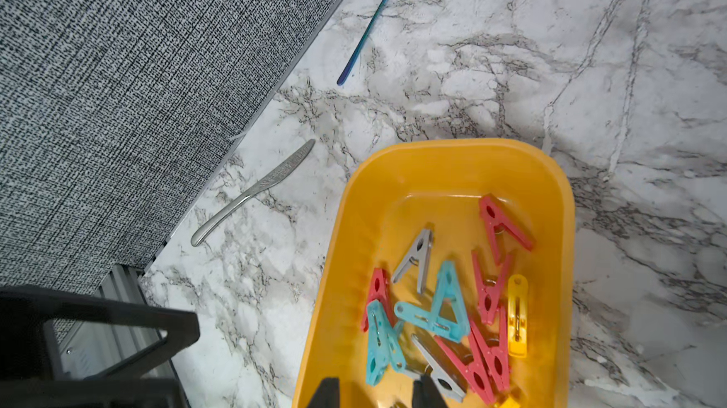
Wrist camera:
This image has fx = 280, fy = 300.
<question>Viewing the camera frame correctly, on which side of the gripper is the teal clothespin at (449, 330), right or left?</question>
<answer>right</answer>
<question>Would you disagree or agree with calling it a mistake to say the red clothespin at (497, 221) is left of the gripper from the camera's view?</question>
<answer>agree</answer>
